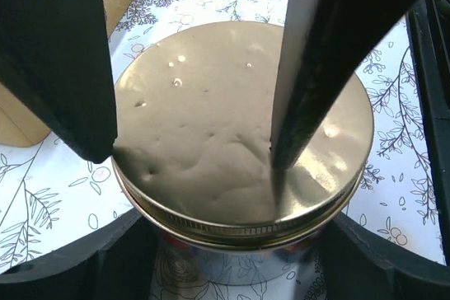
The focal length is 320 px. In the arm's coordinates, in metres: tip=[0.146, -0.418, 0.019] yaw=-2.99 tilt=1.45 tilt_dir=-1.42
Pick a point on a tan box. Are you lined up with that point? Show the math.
Tan box: pixel (11, 124)
Where the gripper would land if lowered vertically: (238, 209)
Gap right in the image: about -0.112 m
Gap up in the image: about 0.036 m
Image right, in the arm's axes = (cos(yaw), sin(yaw)) = (cos(-2.99), sin(-2.99)) = (-0.989, -0.151)
Image up, in the arm's axes = (-sin(yaw), cos(yaw)) = (0.151, -0.989)
Move = gap right * image right + gap up * image up = -0.112 * (-0.989, -0.151) + 0.036 * (0.151, -0.989) = (0.116, -0.019) m
Target = tip + move = (0.146, -0.418) + (0.116, -0.019) = (0.262, -0.437) m
Distance to move = sqrt(0.116^2 + (-0.019)^2) = 0.118 m
Lined up (within 0.02 m)? 0.118 >= 0.02, so no
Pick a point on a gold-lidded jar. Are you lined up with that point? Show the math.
Gold-lidded jar: pixel (194, 171)
Where the gripper would land if lowered vertically: (238, 209)
Gap right in the image: about -0.013 m
Gap up in the image: about -0.019 m, ignoring height (the point only appears above the landing spot because of the viewpoint)
Image right, in the arm's axes = (cos(yaw), sin(yaw)) = (cos(-2.99), sin(-2.99)) = (-0.989, -0.151)
Image up, in the arm's axes = (-sin(yaw), cos(yaw)) = (0.151, -0.989)
Move = gap right * image right + gap up * image up = -0.013 * (-0.989, -0.151) + (-0.019) * (0.151, -0.989) = (0.010, 0.021) m
Target = tip + move = (0.146, -0.418) + (0.010, 0.021) = (0.156, -0.397) m
Distance to move = sqrt(0.010^2 + 0.021^2) = 0.023 m
Lined up (within 0.02 m)? 0.023 >= 0.02, so no
